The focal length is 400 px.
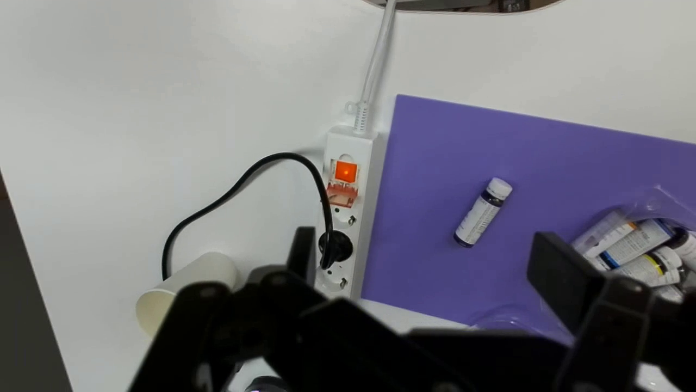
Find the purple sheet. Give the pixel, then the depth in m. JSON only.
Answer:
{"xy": [424, 179], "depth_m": 0.436}

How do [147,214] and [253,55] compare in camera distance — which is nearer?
[253,55]

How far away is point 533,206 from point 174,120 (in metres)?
0.415

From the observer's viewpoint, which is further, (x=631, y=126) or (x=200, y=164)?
(x=200, y=164)

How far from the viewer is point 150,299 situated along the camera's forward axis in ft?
1.458

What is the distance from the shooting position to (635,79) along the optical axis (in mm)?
357

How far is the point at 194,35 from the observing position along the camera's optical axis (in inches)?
16.75

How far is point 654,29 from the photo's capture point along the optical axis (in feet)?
1.118

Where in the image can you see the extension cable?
(361, 218)

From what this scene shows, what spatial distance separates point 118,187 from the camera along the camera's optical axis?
0.524 m

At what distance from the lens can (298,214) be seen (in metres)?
0.486

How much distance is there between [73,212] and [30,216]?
3.07 inches

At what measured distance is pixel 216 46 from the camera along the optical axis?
16.75 inches

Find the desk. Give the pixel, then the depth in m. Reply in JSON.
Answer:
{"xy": [163, 108], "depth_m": 0.467}

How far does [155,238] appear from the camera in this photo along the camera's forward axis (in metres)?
0.546

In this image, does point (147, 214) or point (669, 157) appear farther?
point (147, 214)

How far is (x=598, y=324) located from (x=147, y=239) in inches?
22.40

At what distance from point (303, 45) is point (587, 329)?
0.381 m

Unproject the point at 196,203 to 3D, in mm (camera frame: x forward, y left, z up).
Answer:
(510, 198, -6)

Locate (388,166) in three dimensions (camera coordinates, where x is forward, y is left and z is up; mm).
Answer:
(439, -41, 35)
